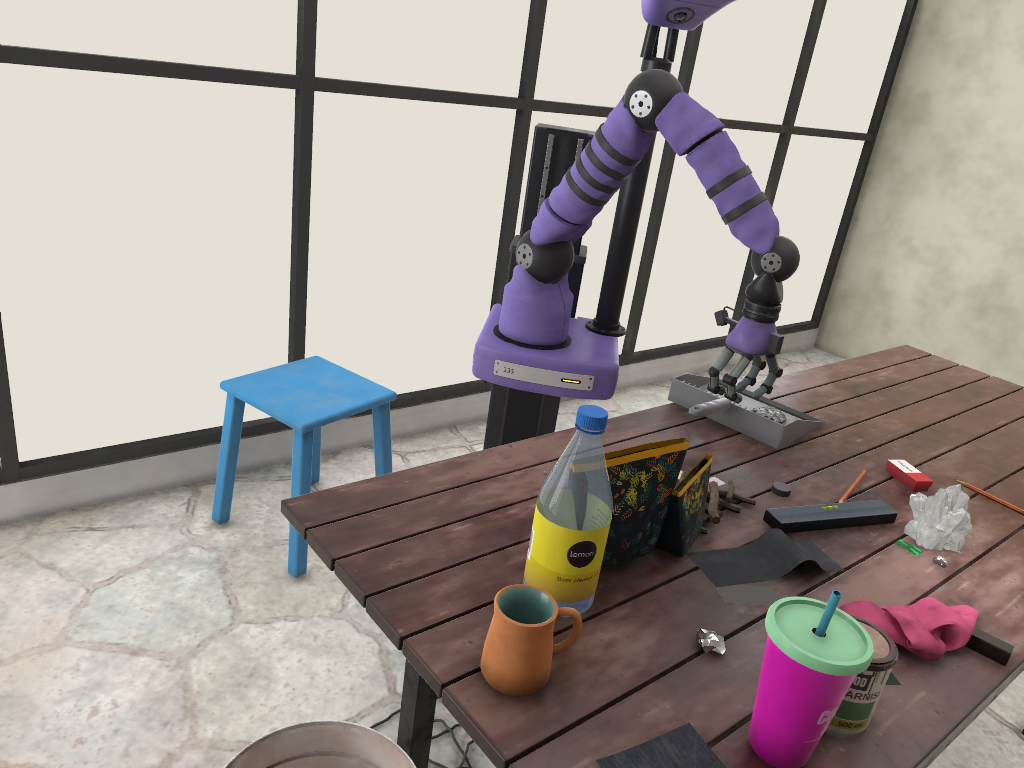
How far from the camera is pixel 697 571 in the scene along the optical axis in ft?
3.432

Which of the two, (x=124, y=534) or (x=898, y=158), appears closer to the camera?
(x=124, y=534)

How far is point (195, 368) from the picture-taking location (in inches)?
92.60

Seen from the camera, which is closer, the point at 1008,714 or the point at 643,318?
the point at 1008,714

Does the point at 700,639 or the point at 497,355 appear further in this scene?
the point at 497,355

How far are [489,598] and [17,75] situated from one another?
5.625 ft

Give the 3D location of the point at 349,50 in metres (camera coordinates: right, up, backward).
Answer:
(-0.471, 0.967, -2.270)

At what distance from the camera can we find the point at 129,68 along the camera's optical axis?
1905 mm

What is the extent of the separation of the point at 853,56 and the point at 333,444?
3144mm

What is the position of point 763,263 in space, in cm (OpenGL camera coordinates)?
(40.6, 19.4, -126.4)

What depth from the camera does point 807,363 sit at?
171.57 inches

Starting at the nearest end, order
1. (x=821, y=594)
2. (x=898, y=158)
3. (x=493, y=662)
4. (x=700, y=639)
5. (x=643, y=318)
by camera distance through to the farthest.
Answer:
(x=493, y=662)
(x=700, y=639)
(x=821, y=594)
(x=643, y=318)
(x=898, y=158)

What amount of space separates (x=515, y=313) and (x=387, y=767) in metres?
0.832

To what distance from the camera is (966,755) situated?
183.5cm

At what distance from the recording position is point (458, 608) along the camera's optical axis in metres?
0.912

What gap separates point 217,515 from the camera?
223.9cm

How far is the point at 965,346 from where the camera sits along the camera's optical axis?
400.5cm

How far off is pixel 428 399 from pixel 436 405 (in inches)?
1.77

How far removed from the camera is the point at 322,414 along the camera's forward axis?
2.001 metres

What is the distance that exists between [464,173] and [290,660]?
5.425ft

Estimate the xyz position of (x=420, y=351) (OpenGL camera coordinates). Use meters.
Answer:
(-0.335, 0.119, -2.867)

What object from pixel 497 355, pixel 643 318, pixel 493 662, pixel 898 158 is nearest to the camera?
pixel 493 662

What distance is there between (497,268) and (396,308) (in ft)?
1.417
